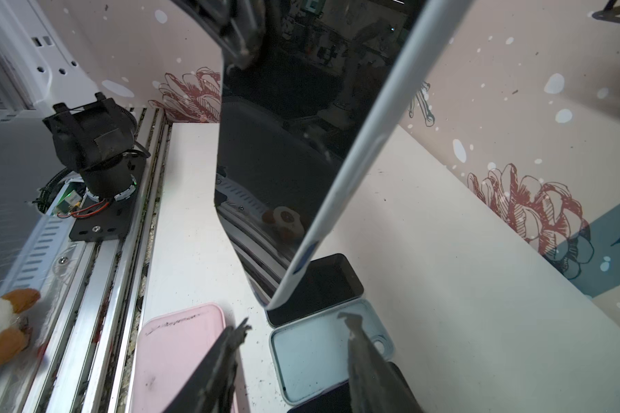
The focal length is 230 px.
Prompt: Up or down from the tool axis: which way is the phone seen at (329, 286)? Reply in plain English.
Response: To aim directly at the phone seen at (329, 286), the end effector must shift, in its own frame, down.

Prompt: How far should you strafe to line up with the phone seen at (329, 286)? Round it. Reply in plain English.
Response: The lateral shift required before the jaws line up with the phone seen at (329, 286) is 6 cm right.

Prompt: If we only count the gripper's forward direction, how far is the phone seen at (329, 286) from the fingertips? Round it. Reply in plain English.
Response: Projected onto the approach axis, the distance from the fingertips to the phone seen at (329, 286) comes to 19 cm.

